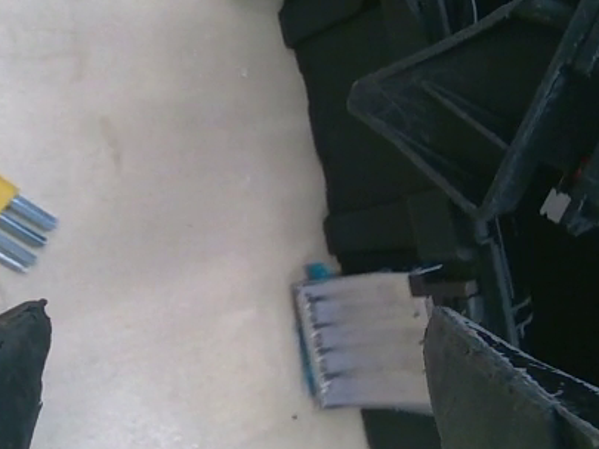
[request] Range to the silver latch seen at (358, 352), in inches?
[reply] I'd estimate 12.6in.
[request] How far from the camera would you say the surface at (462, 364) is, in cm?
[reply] 12.3cm, roughly.
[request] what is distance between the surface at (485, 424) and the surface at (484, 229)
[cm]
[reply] 17.4cm
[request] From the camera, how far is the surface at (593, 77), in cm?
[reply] Its depth is about 17.7cm.
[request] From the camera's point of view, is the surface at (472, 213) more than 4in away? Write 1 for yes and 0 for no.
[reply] 1
